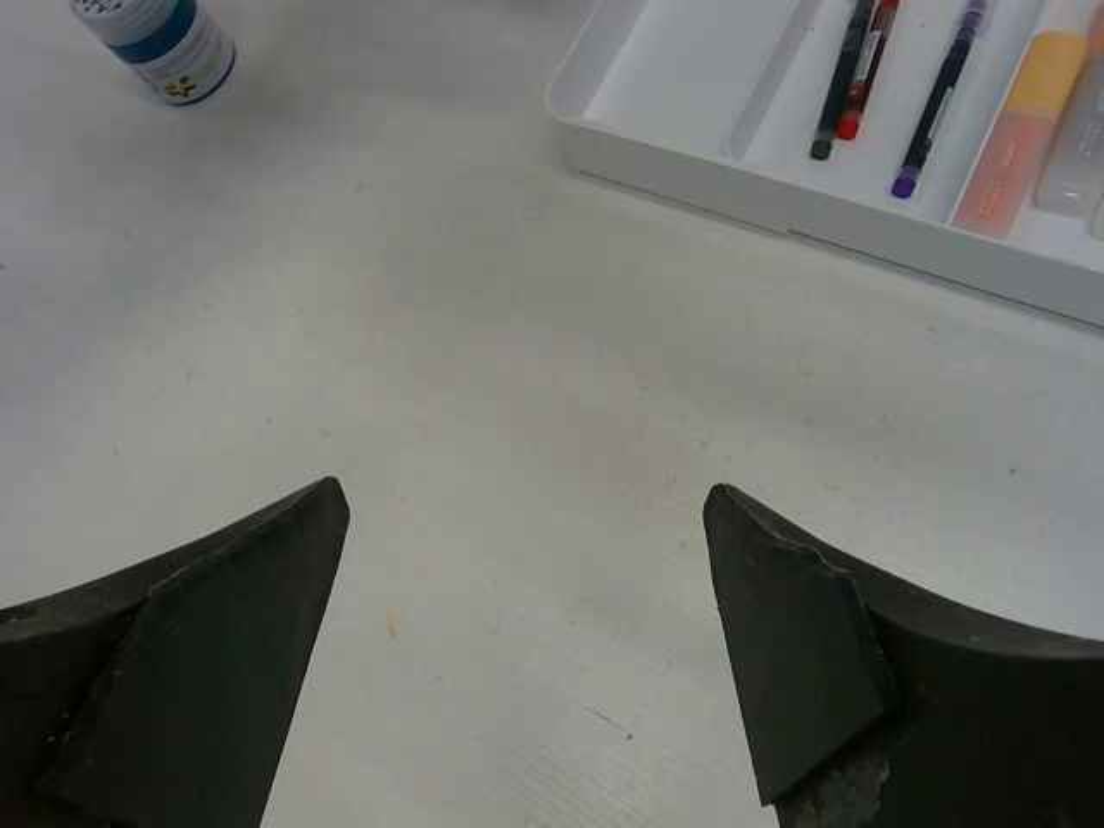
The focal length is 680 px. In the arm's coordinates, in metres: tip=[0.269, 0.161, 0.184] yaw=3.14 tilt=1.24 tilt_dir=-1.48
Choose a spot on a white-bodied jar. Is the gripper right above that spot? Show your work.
White-bodied jar: at (157, 42)
Spot straight below the gripper: (631, 582)
Gap right in the picture ≈ -0.278 m
Gap up in the picture ≈ 0.328 m
Picture right, in the arm's axes = (cos(yaw), sin(yaw)) = (cos(3.14), sin(3.14)) = (-1.000, 0.002)
Picture up, in the arm's axes = (-sin(yaw), cos(yaw)) = (-0.002, -1.000)
Move = gap right × picture right + gap up × picture up = -0.278 × (-1.000, 0.002) + 0.328 × (-0.002, -1.000) = (0.277, -0.329) m
Target = tip + move = (0.269, 0.161) + (0.277, -0.329) = (0.546, -0.168) m
Length of the move = √(0.277² + (-0.329)²) = 0.430 m
Lined up (within 0.02 m)? 0.430 ≥ 0.02, so no
